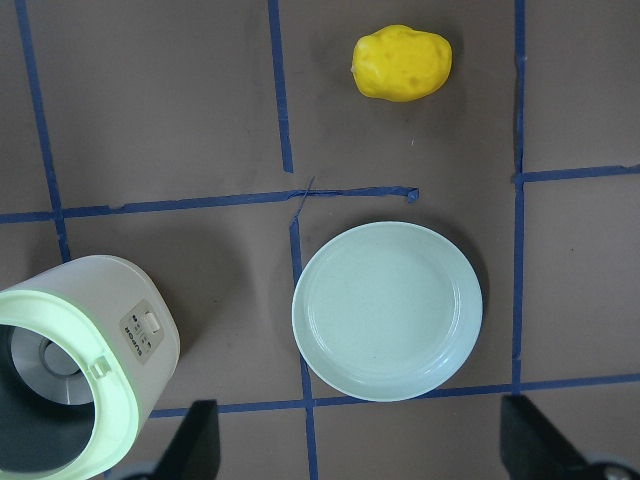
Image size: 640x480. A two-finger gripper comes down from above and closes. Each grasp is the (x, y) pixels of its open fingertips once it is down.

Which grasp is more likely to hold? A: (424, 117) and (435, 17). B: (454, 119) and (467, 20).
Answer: A

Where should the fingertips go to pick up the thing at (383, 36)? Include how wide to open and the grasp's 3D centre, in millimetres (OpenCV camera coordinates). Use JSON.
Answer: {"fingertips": [[395, 113], [403, 17]], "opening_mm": 86, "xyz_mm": [69, -160, 432]}

